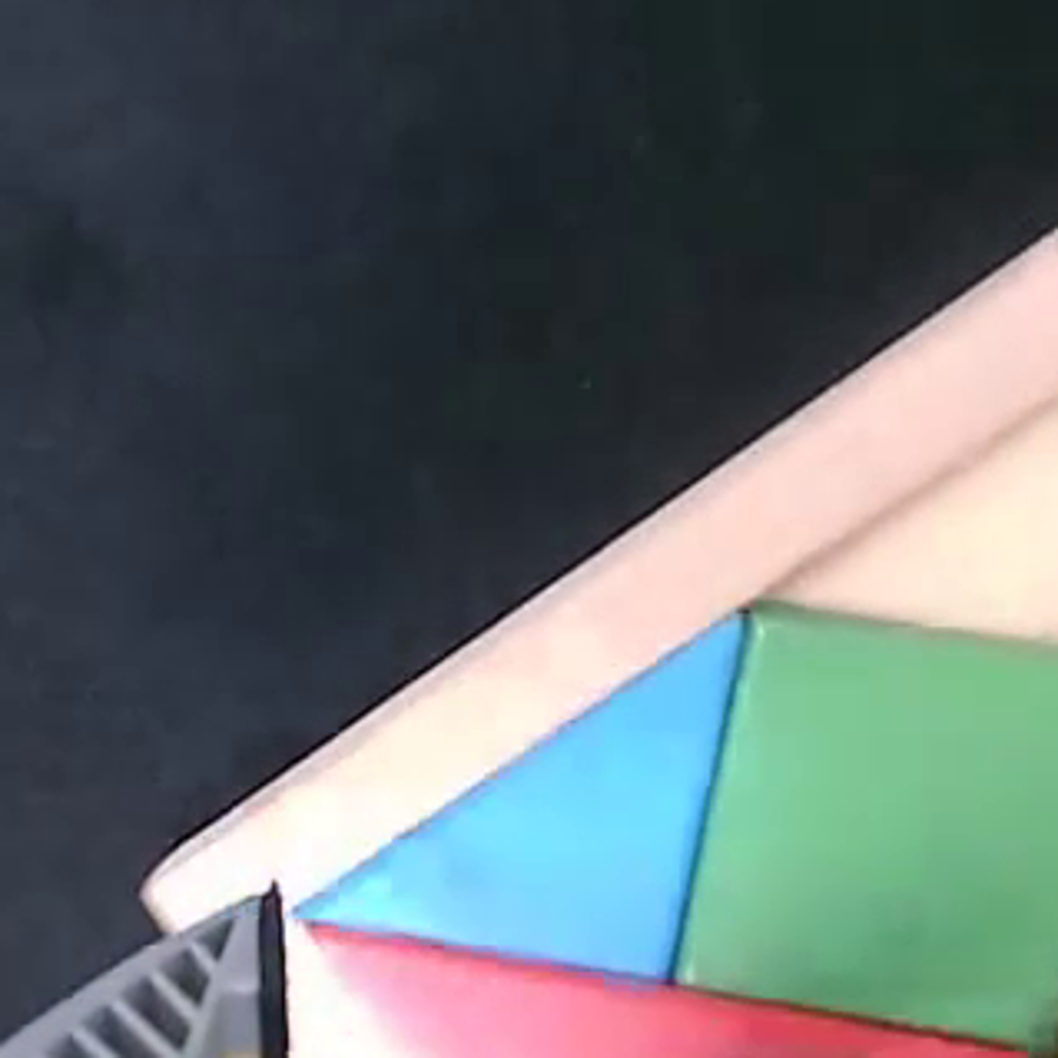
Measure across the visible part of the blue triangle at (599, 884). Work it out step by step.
Physical size ~ 2.4 cm
Endpoints: (516, 761), (661, 975)
Size in the image = sqrt((661 - 516)**2 + (975 - 761)**2) = 258 px
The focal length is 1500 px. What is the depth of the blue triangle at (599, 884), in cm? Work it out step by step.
Distance = focal length * physical size / size in the image = 1500 * 2.4 / 258 = 14.0 cm
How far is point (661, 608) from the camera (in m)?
0.129
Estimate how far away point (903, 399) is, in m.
0.121
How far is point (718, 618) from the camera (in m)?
0.128
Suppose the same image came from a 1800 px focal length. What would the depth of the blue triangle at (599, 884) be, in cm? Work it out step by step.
Distance = focal length * physical size / size in the image = 1800 * 2.4 / 258 = 16.7 cm
